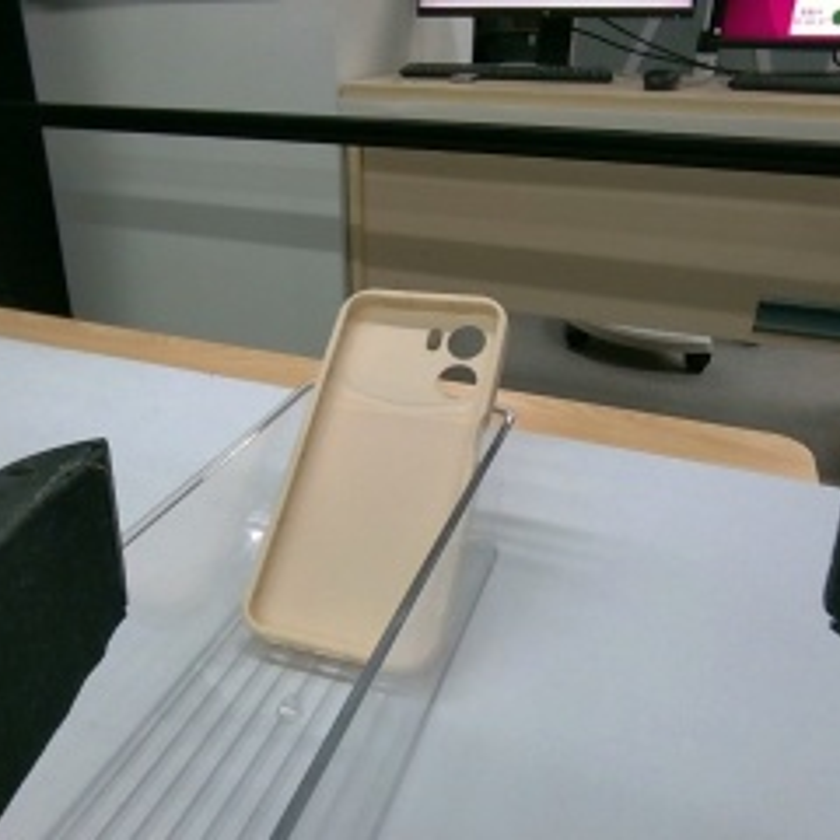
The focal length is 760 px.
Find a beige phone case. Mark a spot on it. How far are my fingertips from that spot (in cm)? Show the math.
Where the fingertips would meet: at (464, 463), depth ≈ 11.2 cm
Beige phone case: at (404, 400), depth ≈ 34.2 cm
Ahead = object depth - fingertip depth = 34.2 - 11.2 = 23.0 cm
Right of the fingertips ≈ -0.9 cm
Down from the fingertips ≈ -1.5 cm
Straight-line distance = √(ahead² + right² + down²) = √(23.0² + (-0.9)² + (-1.5)²) = 23.1 cm
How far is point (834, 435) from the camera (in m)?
1.777
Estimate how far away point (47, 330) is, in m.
0.680
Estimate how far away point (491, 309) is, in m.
0.348
